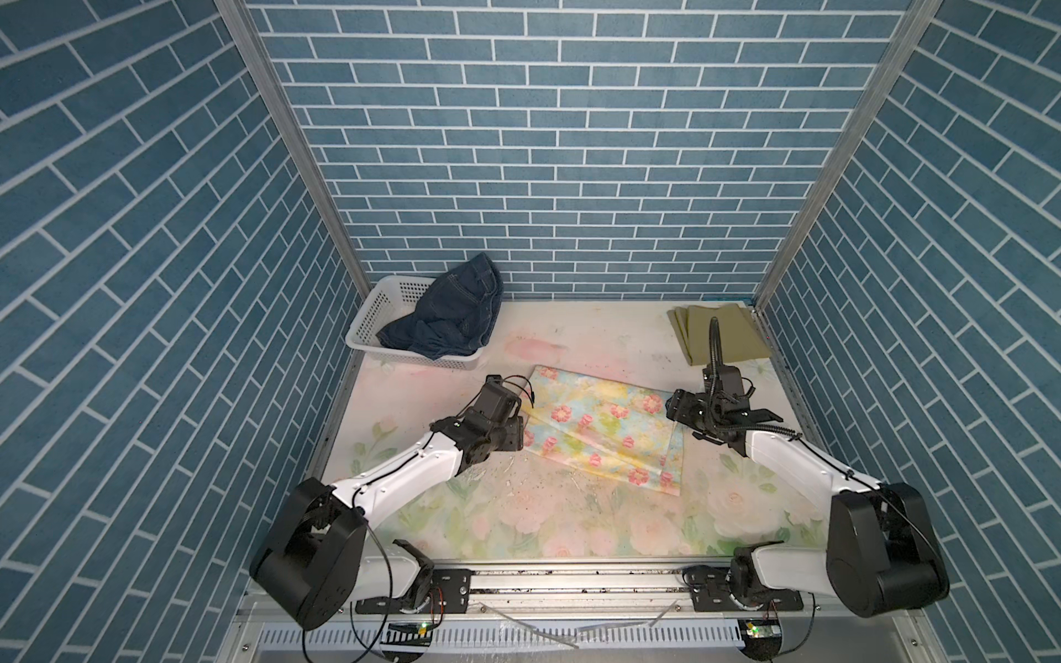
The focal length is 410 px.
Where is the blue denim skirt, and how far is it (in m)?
(460, 310), 1.165 m
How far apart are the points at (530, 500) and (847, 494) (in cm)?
57.8
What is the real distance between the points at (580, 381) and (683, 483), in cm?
33.3
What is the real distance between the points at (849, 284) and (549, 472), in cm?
79.1
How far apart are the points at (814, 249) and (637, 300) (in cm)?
48.1
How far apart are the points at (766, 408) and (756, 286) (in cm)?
69.3
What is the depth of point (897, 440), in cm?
78.1
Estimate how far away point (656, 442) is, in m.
0.945
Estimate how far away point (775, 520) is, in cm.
85.3
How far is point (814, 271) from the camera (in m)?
1.034
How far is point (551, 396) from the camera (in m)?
1.003
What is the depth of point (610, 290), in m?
1.259
